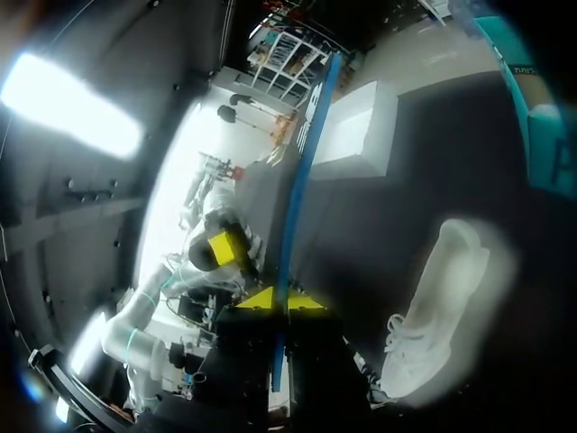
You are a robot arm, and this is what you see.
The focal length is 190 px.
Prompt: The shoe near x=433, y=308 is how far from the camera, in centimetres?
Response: 17.0 centimetres

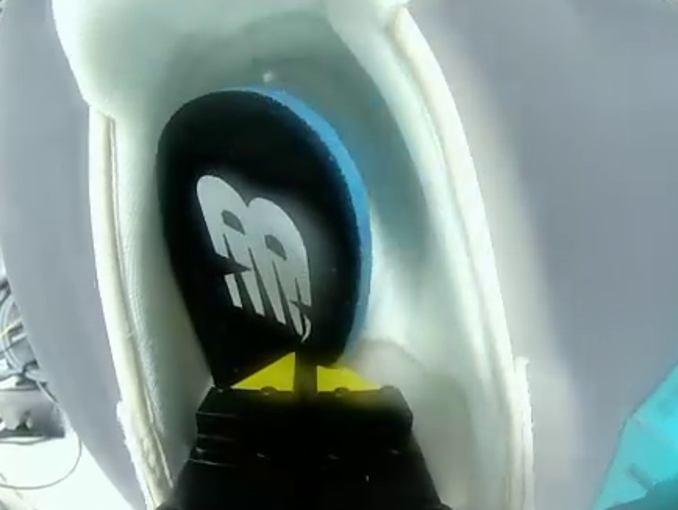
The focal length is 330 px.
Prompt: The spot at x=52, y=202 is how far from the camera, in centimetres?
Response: 12.1 centimetres

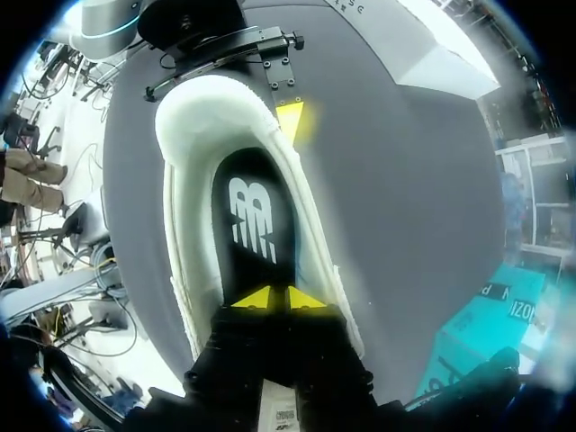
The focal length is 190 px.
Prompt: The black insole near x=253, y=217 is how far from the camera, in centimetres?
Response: 12.5 centimetres

